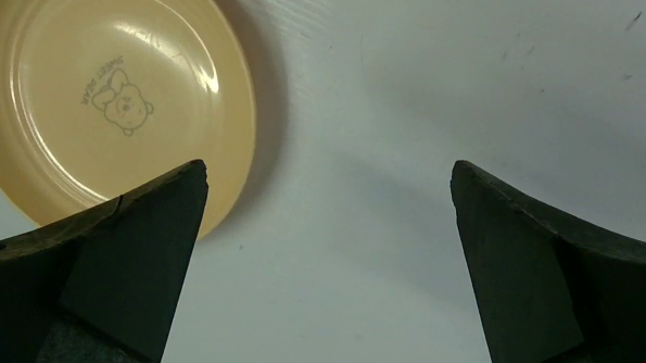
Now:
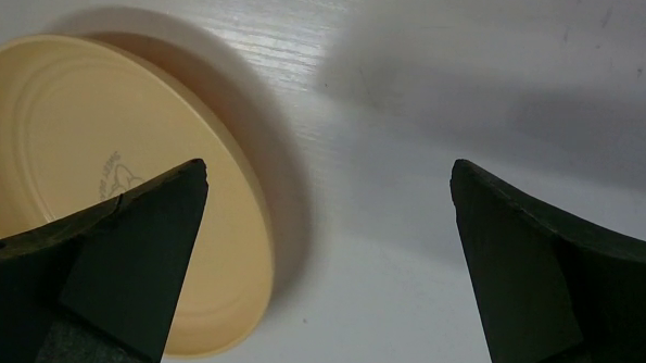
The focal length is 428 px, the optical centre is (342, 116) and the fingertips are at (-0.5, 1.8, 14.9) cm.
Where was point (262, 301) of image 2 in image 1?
[222, 210]
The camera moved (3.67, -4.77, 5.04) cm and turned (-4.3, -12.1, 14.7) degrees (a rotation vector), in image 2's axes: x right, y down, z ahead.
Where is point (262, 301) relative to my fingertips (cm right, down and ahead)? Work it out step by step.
Match in image 1: (222, 210)
Lens distortion: small
Without the rotation = (222, 210) rotated by (4.3, 12.1, -14.7) degrees = (338, 190)
Shift in y = 190 - 301 = -111 px
Pixels from centre = 190 - 116 = 74 px
Depth = (focal length * move down - pixels from centre * move ahead) / shift = (428 * (-4.77) - 74 * 5.04) / (-111) = (-2041.56 - 372.96) / (-111) = -2414.52 / (-111) = 21.8 cm
Right of the camera = (x - centre x) * depth / focal length = (262 - 342) * 21.8 / 428 = -4.1 cm
Down from the camera = (y - centre y) * depth / focal length = (301 - 116) * 21.8 / 428 = 9.4 cm
From the fingertips = (right, down, depth) - fingertips = (-4.1, 9.4, 21.8) - (-0.5, 1.8, 14.9) = (-3.6, 7.6, 6.9) cm
If I closed now, would that point be between the fingertips? no
